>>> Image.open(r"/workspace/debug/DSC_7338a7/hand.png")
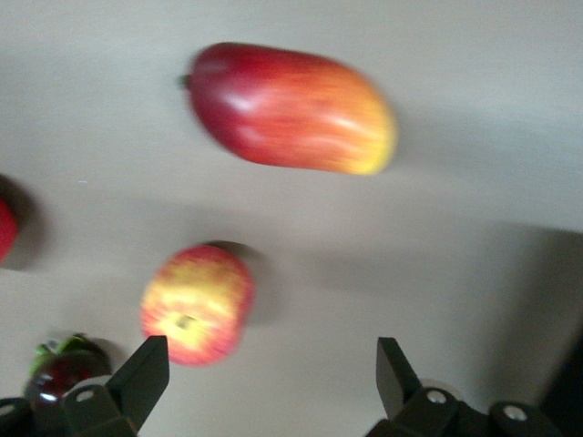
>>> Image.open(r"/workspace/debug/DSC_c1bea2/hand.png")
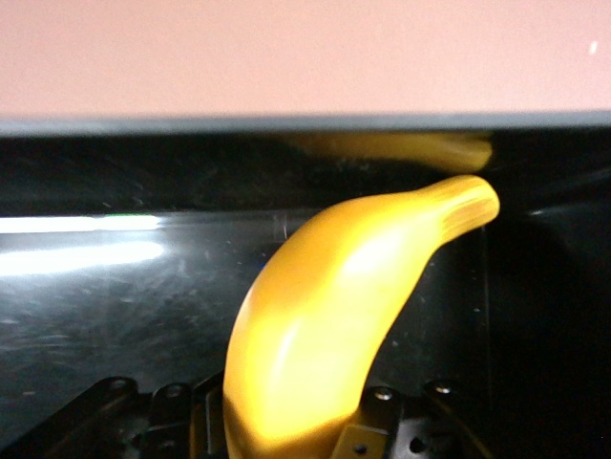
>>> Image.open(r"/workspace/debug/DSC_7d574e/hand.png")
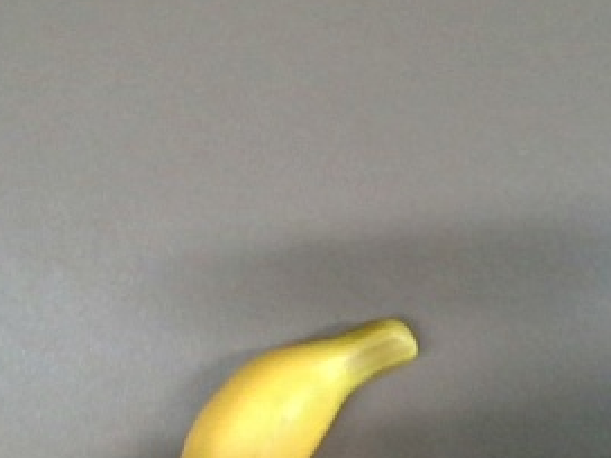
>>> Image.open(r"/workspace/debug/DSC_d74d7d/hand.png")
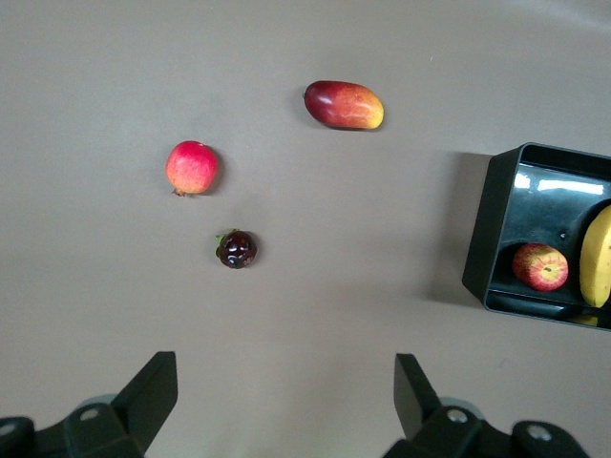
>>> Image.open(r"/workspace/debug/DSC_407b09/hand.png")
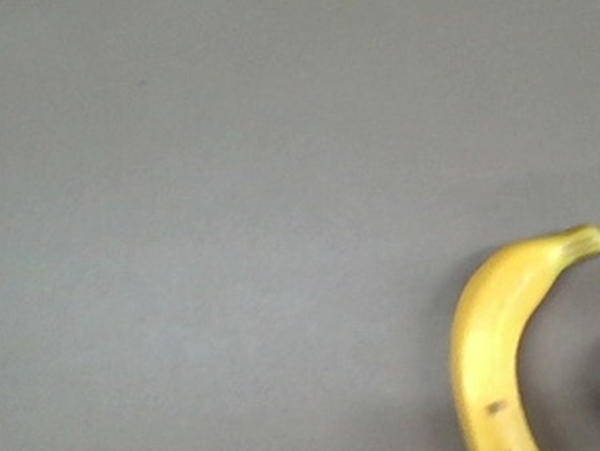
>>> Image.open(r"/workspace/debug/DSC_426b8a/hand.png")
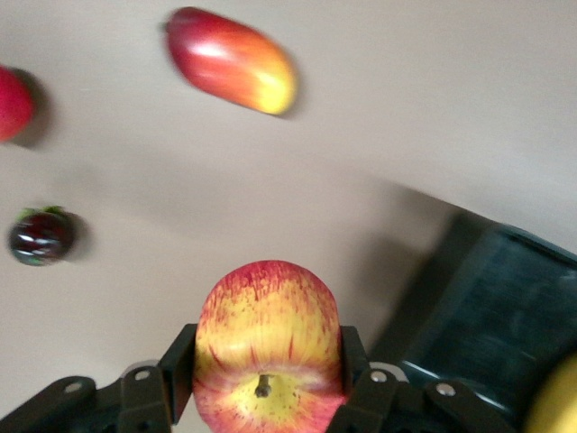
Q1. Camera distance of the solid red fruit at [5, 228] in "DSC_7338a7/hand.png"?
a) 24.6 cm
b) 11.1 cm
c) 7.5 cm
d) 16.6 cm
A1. a) 24.6 cm

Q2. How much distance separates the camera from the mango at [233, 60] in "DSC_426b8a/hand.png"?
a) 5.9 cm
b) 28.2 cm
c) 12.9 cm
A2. b) 28.2 cm

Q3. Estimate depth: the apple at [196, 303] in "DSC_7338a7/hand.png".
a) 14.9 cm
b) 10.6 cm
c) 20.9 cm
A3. c) 20.9 cm

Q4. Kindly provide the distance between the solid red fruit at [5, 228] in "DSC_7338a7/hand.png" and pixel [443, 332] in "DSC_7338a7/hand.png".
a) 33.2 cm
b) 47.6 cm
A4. a) 33.2 cm

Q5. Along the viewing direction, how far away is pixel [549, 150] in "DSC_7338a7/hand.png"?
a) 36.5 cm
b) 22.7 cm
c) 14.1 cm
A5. b) 22.7 cm

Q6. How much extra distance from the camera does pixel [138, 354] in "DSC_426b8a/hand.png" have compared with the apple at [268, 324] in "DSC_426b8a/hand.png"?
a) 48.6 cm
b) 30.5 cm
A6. b) 30.5 cm

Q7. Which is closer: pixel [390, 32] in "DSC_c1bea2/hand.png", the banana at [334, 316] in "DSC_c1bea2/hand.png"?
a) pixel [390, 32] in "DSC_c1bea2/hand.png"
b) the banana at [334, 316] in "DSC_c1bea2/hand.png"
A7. b) the banana at [334, 316] in "DSC_c1bea2/hand.png"

